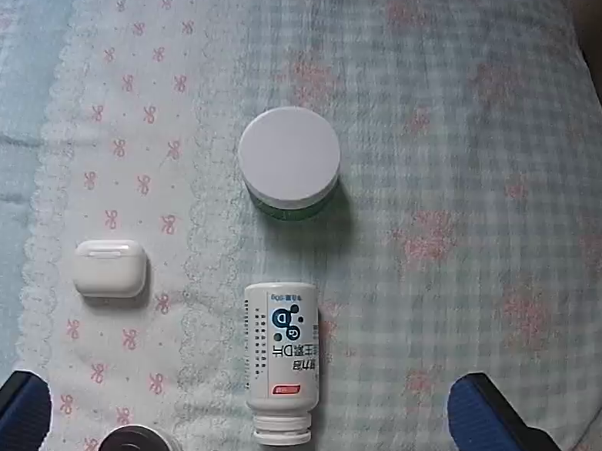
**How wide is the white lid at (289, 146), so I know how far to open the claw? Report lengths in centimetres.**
6.7 centimetres

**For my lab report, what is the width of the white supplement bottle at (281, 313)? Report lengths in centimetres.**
4.5 centimetres

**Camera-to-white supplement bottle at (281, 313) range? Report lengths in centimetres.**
29.3 centimetres

